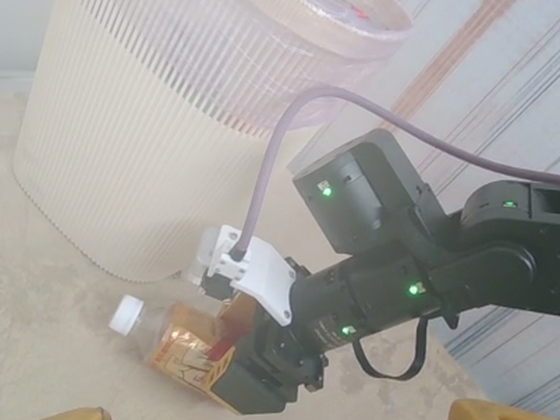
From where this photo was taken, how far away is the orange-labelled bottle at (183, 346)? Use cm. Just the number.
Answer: 42.4
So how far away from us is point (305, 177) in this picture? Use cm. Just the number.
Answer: 34.6
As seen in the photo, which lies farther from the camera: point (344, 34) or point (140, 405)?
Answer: point (140, 405)
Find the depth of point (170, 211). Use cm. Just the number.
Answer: 44.5
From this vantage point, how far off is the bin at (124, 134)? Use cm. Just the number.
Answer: 41.7
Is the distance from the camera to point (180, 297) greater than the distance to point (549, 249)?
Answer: Yes.
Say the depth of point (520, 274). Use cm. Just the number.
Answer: 30.1
